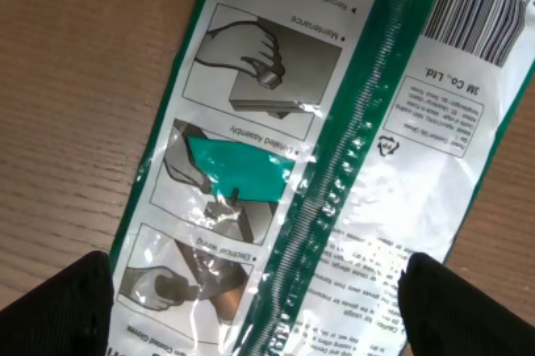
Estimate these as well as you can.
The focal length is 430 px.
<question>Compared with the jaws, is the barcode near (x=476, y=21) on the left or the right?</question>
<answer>right</answer>
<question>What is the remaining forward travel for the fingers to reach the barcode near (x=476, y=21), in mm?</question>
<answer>around 87 millimeters</answer>
